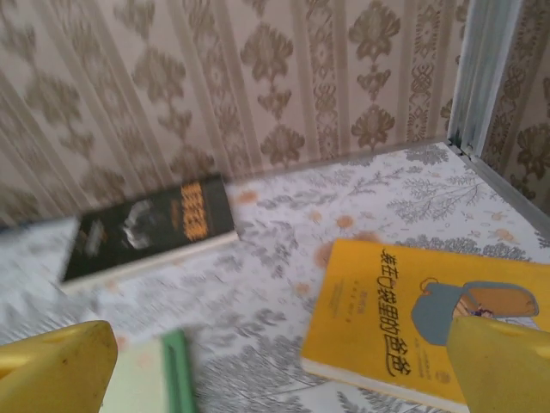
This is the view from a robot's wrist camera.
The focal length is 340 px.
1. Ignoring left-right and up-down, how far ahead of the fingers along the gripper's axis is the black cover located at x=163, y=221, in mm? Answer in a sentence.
The black cover lies ahead of the gripper tips, along the gripper axis, by 315 mm.
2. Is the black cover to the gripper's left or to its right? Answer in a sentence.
For alignment with the black cover, the direction of travel is left.
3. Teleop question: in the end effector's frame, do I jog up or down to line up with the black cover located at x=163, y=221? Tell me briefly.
It's down.
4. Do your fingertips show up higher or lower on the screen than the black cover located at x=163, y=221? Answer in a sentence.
The fingertips are lower in the camera image.
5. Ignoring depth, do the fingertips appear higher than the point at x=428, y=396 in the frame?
Yes.
